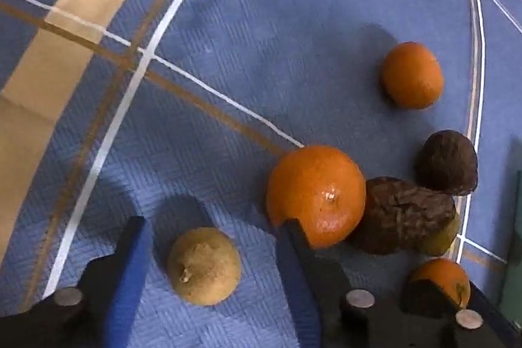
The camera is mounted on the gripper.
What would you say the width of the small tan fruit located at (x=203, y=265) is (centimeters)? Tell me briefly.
Just about 2.5 centimetres.
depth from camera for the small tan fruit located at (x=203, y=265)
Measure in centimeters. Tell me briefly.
Looks like 11.5 centimetres.
